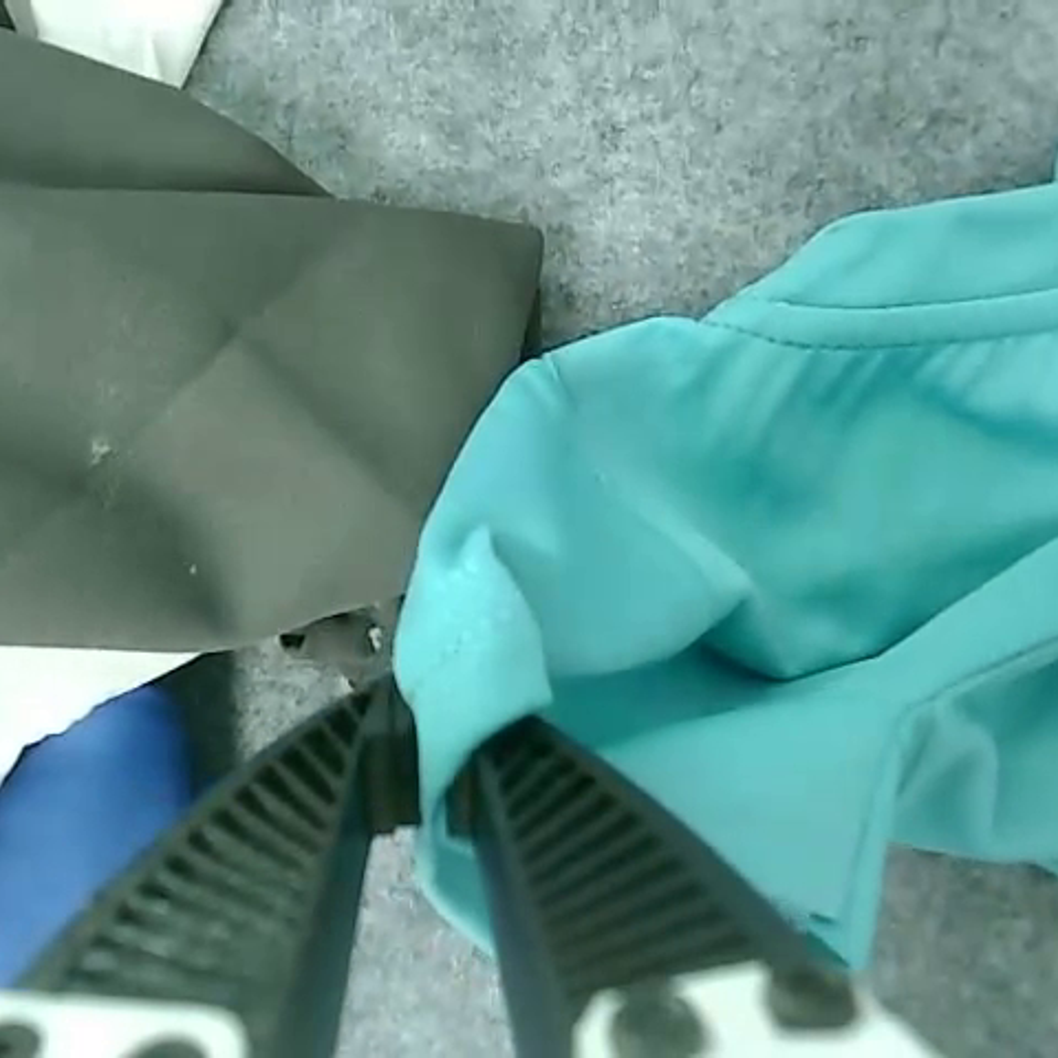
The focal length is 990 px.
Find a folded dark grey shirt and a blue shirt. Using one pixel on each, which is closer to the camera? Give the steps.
Folded dark grey shirt: pixel (117, 375), depth ~ 15.6 cm
Blue shirt: pixel (73, 827), depth ~ 18.9 cm
Depths: 15.6 < 18.9
Closer: folded dark grey shirt
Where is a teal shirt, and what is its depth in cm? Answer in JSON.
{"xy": [821, 508], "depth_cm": 18.1}
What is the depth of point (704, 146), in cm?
21.9
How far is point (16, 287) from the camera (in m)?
0.15
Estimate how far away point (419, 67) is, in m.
0.22
